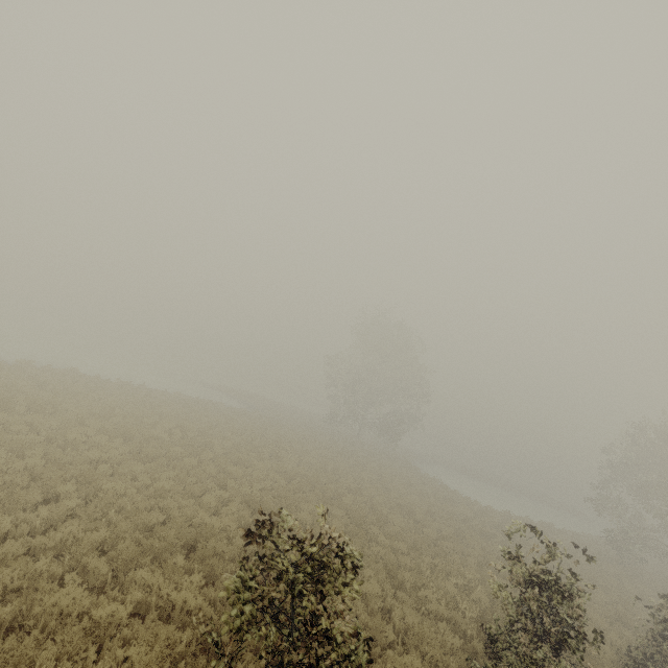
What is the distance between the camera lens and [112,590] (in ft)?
23.8

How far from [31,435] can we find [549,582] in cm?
1633

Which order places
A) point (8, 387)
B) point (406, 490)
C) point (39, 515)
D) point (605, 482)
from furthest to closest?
point (605, 482), point (406, 490), point (8, 387), point (39, 515)

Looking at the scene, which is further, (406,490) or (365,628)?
(406,490)

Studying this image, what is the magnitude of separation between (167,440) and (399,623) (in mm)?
12772

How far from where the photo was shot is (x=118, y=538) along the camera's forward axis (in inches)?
334

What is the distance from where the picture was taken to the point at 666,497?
80.5ft

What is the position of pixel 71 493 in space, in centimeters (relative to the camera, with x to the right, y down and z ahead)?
(-748, 454, 952)

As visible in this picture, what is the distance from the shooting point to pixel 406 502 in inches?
886

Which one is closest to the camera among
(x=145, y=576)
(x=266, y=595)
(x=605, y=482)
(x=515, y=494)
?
(x=266, y=595)

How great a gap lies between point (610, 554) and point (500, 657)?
3179 cm

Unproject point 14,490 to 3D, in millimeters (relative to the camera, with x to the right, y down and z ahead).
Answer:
(-8575, 4183, 8953)

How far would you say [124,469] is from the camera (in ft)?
39.9

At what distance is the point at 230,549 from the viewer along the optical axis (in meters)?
9.49

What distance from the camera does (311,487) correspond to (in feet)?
61.4

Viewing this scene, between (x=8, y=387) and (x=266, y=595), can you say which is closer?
(x=266, y=595)

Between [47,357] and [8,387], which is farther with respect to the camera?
[47,357]

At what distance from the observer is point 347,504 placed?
1659 centimetres

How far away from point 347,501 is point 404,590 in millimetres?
6326
